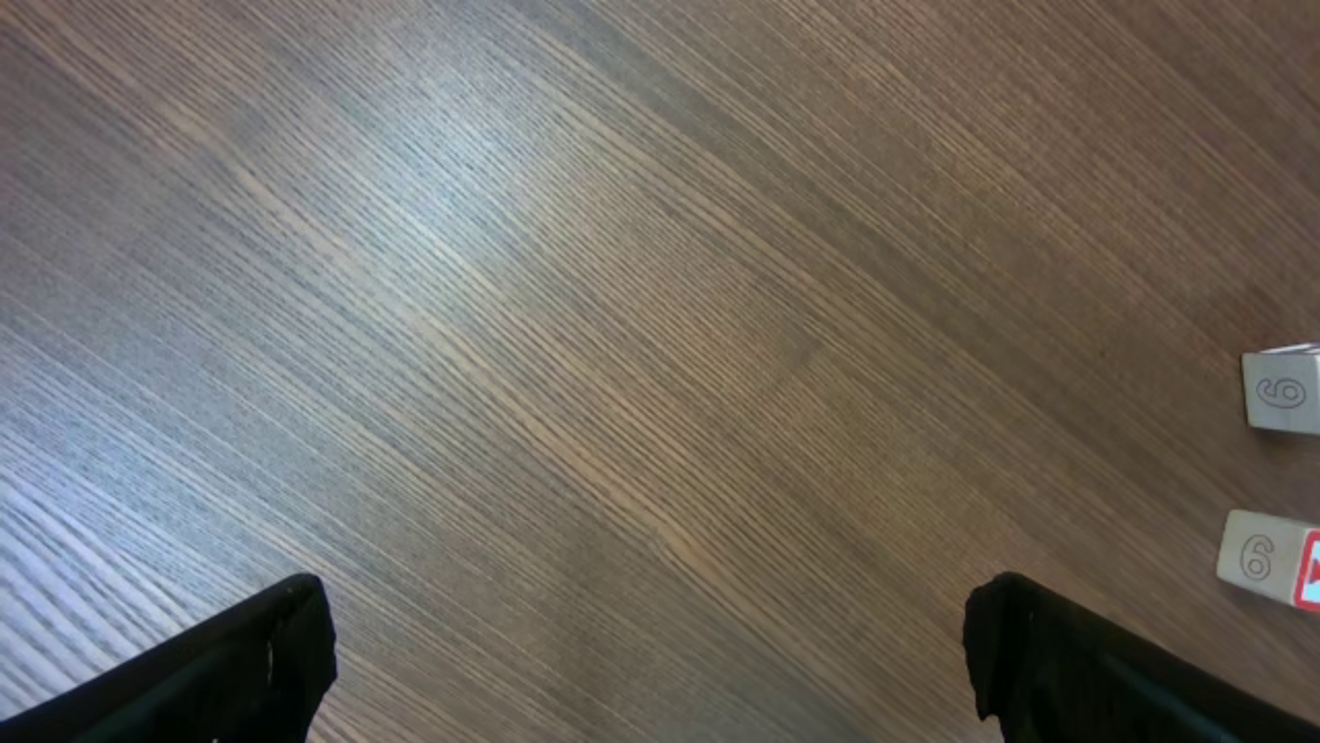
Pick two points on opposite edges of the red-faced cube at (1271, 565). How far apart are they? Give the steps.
True size ≈ 3.0 cm
Edge pixels: (1265, 596), (1282, 519)
Size in the image = √((1282 - 1265)² + (596 - 519)²) = 79 px
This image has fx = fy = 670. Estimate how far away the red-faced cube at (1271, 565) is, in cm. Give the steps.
Distance = focal length · true size / size in the image = 670 · 3.0 / 79 = 25.4 cm
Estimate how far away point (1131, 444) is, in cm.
27.1
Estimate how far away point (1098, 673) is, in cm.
7.1
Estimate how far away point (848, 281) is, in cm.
25.8
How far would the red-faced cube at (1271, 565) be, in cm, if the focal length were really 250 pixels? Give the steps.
Distance = focal length · true size / size in the image = 250 · 3.0 / 79 = 9.5 cm
